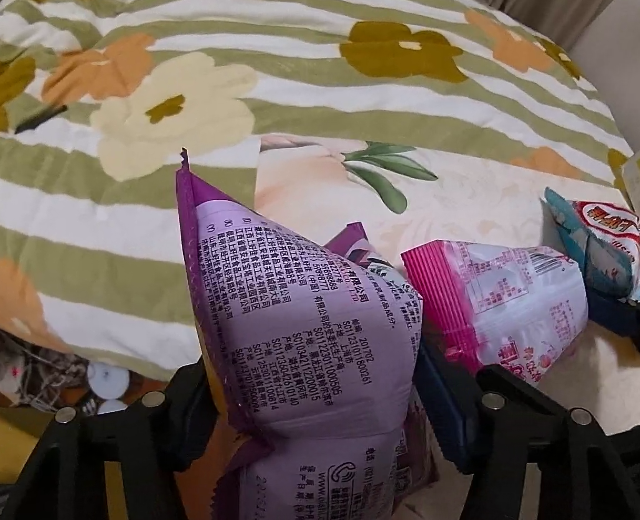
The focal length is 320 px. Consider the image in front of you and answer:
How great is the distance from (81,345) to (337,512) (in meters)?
0.47

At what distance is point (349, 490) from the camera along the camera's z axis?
0.07 metres

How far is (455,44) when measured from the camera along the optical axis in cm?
61.3

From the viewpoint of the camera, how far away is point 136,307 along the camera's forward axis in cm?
37.1

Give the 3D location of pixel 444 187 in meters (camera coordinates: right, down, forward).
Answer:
(0.089, -0.052, 0.217)

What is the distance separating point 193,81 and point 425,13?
0.61 m

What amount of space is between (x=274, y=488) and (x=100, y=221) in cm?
44.3

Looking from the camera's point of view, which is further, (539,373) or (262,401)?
(539,373)

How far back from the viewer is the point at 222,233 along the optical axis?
9.1 cm

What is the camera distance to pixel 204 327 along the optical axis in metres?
0.08

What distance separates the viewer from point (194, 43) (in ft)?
1.64

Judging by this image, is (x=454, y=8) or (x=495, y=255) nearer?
(x=495, y=255)

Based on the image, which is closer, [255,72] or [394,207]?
[394,207]

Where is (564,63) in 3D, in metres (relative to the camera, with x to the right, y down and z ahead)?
(0.906, -0.732, 0.775)

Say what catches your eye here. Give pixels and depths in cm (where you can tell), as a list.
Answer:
- green-striped floral quilt (272, 64): 50.9 cm
- shrimp-chip bag (609, 243)
- purple snack packet (304, 332): 8.3 cm

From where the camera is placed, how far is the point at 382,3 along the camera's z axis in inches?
24.21

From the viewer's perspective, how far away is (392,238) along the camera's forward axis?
0.19 m

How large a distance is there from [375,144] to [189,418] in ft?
0.71
